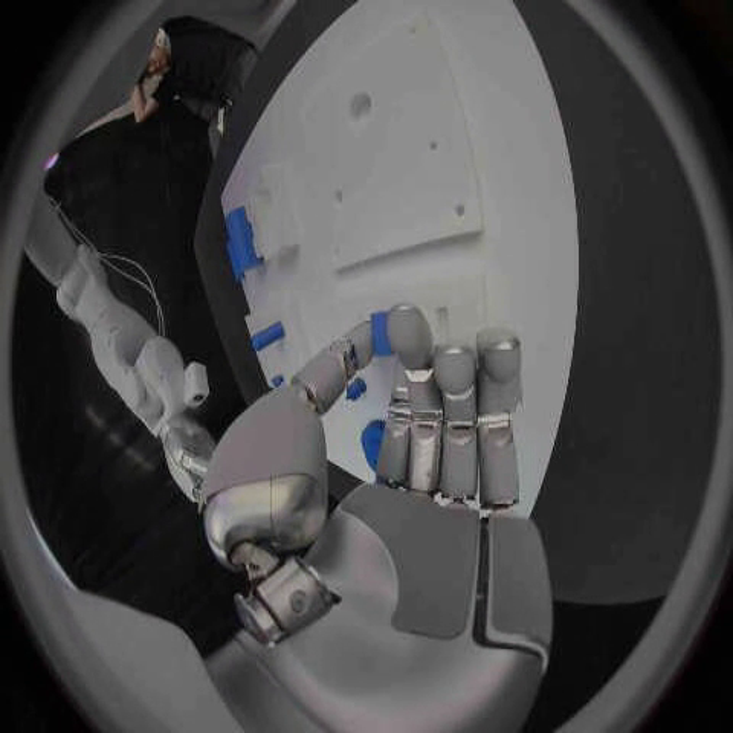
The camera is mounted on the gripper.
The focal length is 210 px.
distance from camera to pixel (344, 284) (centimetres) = 16.0
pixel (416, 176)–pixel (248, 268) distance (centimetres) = 20.3
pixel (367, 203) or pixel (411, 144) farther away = pixel (367, 203)
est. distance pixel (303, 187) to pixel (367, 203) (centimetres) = 7.2
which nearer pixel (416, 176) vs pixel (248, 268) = pixel (416, 176)
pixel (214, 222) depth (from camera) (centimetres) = 30.7
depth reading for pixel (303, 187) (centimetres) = 14.3
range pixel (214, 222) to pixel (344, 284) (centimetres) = 37.5
